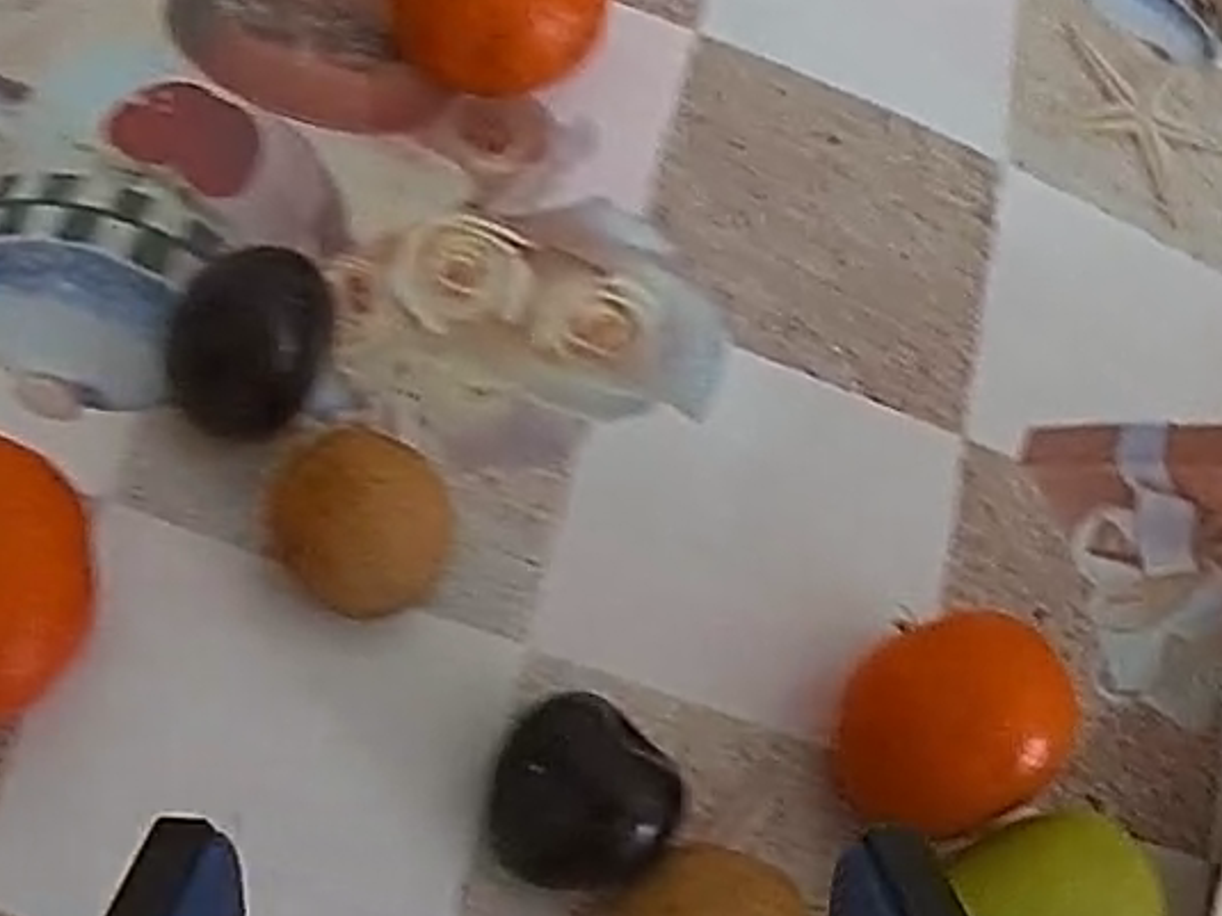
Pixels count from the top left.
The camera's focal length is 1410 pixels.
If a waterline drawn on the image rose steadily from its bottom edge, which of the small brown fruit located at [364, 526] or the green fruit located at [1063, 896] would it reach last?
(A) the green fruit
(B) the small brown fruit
B

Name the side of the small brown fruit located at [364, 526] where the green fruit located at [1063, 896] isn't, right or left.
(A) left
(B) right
A

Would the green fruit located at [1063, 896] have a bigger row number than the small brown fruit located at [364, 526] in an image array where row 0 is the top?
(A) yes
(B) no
A

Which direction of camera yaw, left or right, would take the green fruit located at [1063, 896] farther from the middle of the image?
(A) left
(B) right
A

